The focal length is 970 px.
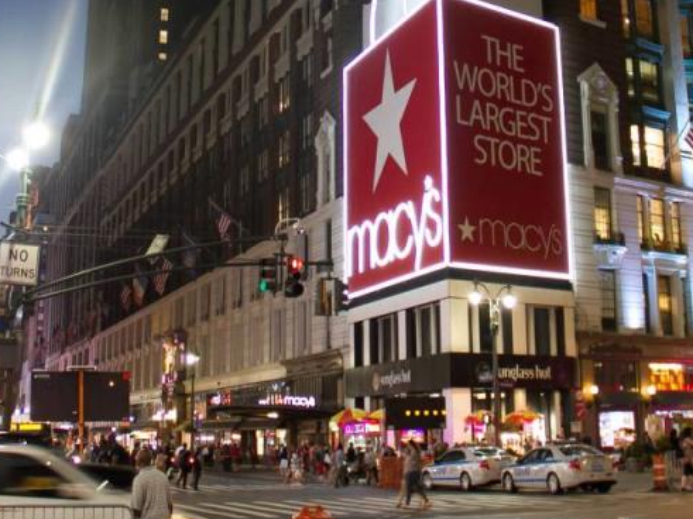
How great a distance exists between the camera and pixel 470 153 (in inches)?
1725

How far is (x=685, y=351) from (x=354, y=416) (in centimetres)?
1941

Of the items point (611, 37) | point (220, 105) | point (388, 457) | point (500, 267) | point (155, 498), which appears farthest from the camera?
point (220, 105)

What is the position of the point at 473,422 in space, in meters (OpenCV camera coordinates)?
(5.53, 7.08, 41.95)

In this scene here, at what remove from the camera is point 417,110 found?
45370 millimetres

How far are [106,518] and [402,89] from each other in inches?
1438

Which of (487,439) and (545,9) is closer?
(487,439)

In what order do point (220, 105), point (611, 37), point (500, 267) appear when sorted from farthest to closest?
point (220, 105)
point (611, 37)
point (500, 267)

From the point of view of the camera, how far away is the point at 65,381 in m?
25.9

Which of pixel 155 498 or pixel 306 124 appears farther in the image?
pixel 306 124

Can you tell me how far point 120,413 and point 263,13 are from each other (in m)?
49.8

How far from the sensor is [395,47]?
1896 inches

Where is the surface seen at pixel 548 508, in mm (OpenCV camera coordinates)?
(4989, 6157, 23746)

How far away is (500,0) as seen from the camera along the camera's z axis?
48480 mm

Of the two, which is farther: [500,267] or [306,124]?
[306,124]

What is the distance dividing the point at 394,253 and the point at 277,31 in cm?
2606

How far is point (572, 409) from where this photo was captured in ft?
153

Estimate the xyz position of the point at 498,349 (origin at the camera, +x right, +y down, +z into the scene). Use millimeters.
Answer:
(7084, 4162, 44759)

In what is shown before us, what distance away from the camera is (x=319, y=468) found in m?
44.4

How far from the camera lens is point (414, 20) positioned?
46588mm

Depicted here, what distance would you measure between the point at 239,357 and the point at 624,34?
34417mm

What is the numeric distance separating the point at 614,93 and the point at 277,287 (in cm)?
3279

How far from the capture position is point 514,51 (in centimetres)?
4664
